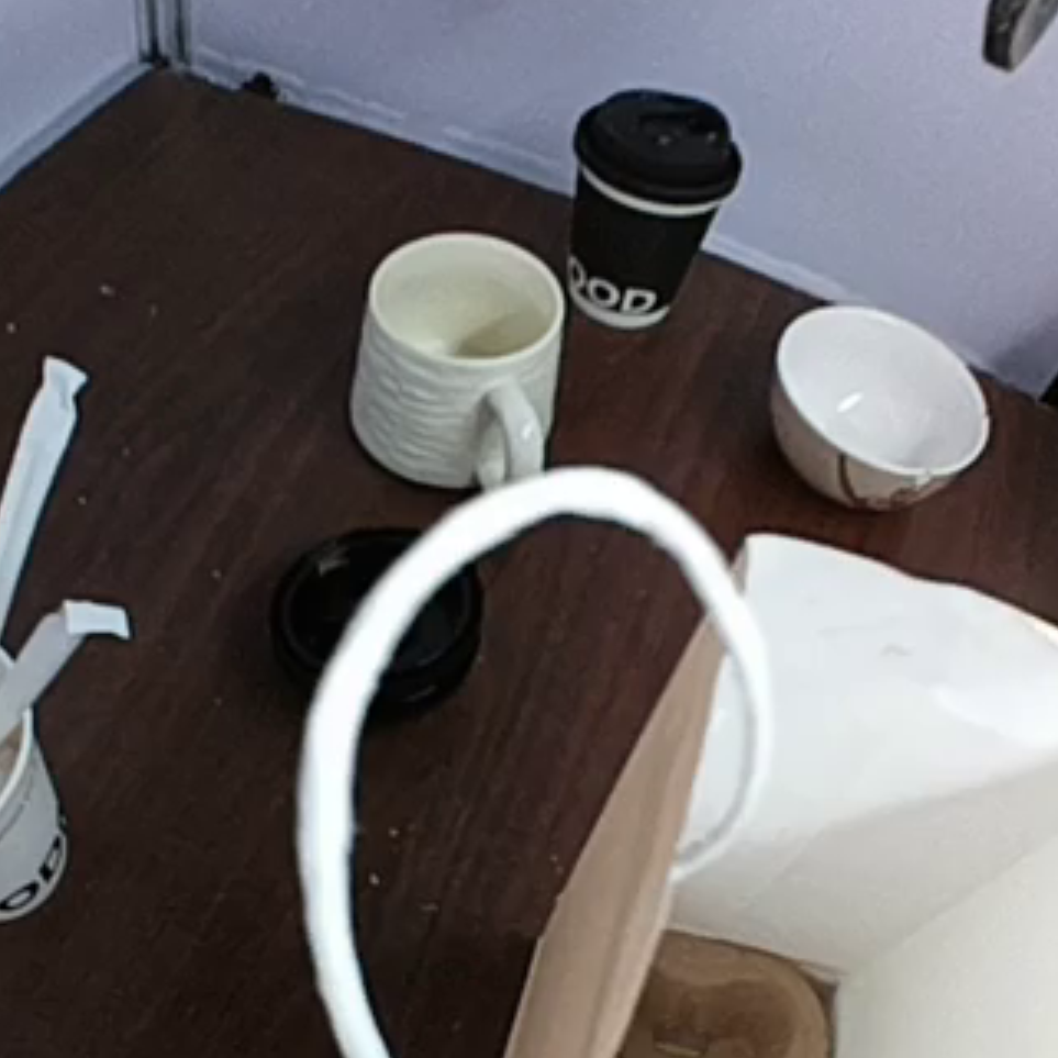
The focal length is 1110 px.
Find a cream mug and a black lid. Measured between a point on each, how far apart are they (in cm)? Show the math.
Cream mug: at (466, 311), depth ≈ 52.4 cm
Black lid: at (657, 146), depth ≈ 51.3 cm
Gap in the image plane ≈ 12.9 cm
Depth gap = 52.4 − 51.3 = 1.1 cm
Straight-line distance = √(gap in the image plane² + depth gap²) = √(12.9² + 1.1²) = 12.9 cm
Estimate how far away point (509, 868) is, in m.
0.45
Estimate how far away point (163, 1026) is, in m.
0.40
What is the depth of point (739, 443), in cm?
58.2
